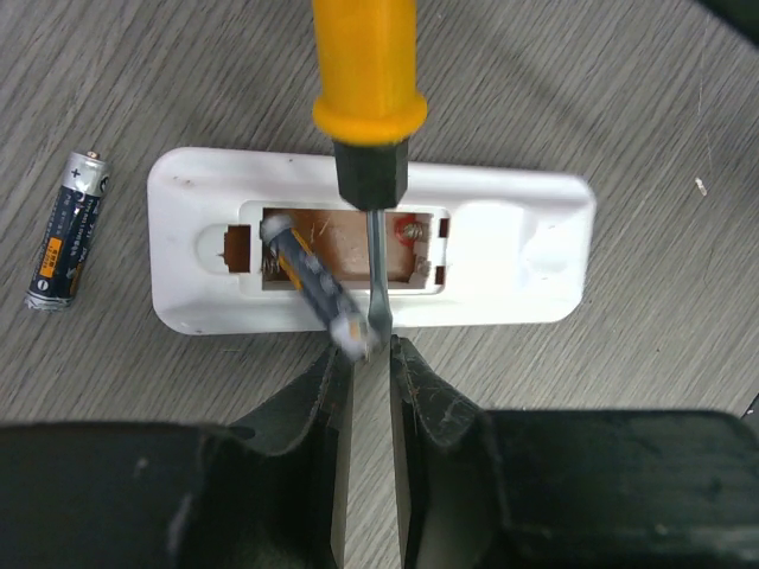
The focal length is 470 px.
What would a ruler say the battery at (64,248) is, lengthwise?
about 4 centimeters

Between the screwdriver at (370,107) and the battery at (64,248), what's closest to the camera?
the screwdriver

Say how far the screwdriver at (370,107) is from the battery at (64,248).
about 9 centimeters

